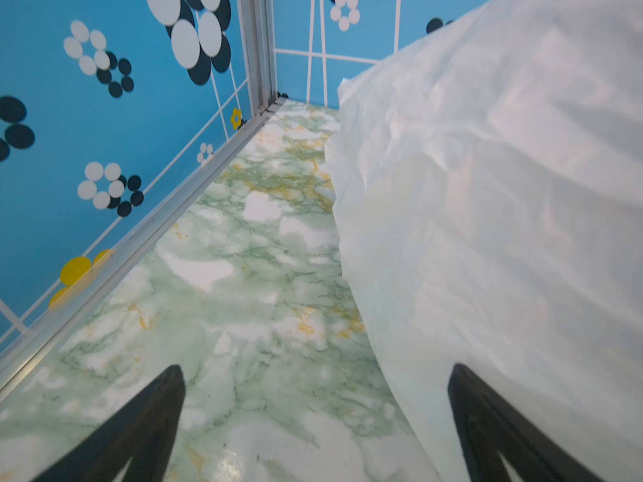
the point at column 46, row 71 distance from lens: 19.4 cm
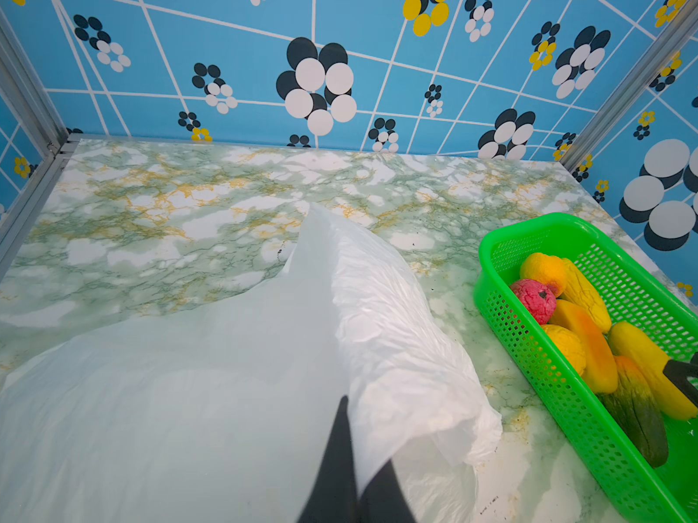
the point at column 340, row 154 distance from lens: 61.4 cm
